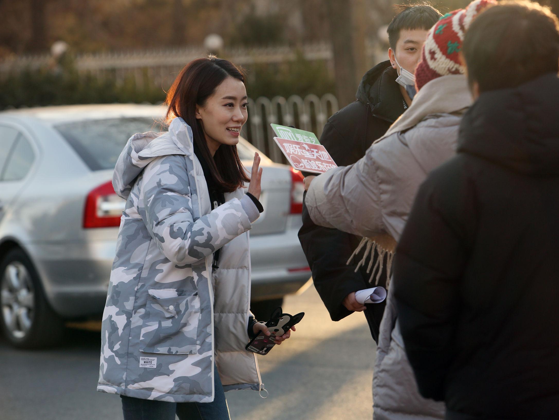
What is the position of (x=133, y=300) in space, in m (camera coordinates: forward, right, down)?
(5.31, -0.49, 0.31)

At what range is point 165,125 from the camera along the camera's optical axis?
6.24 metres

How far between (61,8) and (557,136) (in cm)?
6458

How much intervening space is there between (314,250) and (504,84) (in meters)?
2.69

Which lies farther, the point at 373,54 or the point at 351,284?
the point at 373,54

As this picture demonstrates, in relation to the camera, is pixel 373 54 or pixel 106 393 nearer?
pixel 106 393

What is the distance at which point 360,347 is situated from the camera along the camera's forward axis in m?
11.2

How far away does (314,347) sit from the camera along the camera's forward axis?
11351mm

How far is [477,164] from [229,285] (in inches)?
105

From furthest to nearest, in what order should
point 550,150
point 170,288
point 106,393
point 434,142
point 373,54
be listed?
point 373,54
point 106,393
point 170,288
point 434,142
point 550,150

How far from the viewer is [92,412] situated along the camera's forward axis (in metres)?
8.97

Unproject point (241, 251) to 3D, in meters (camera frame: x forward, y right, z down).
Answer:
(5.88, -0.14, 0.16)

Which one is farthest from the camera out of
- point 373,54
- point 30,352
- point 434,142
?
point 373,54

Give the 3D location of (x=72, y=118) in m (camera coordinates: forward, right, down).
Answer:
(12.38, -1.63, -0.72)

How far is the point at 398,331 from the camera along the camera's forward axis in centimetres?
384

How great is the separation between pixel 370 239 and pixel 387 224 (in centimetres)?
41

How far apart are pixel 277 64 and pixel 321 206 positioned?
2829 cm

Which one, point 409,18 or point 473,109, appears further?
point 409,18

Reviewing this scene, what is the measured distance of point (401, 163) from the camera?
381 centimetres

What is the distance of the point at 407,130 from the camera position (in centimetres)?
391

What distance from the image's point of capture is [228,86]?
603cm

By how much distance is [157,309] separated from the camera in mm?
5279

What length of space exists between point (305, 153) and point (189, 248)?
0.54m
